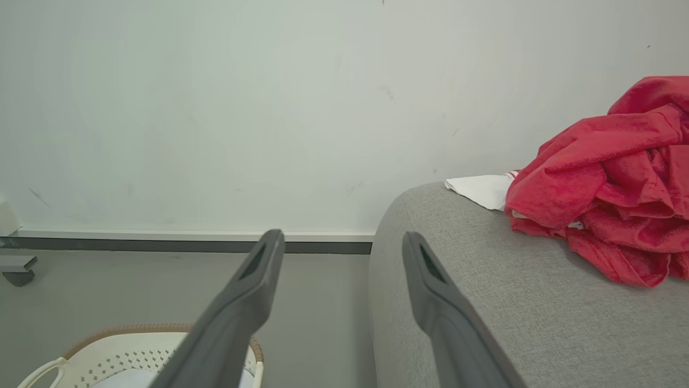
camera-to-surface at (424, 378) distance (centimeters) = 24.9
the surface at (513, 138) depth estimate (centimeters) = 69.8
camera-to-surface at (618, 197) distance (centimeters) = 25.1
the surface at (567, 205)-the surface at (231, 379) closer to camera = surface at (231, 379)
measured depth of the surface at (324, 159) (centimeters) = 73.0
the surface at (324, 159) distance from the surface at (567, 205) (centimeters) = 53.6
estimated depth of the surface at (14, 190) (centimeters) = 76.9
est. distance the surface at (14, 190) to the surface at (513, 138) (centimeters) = 127.8
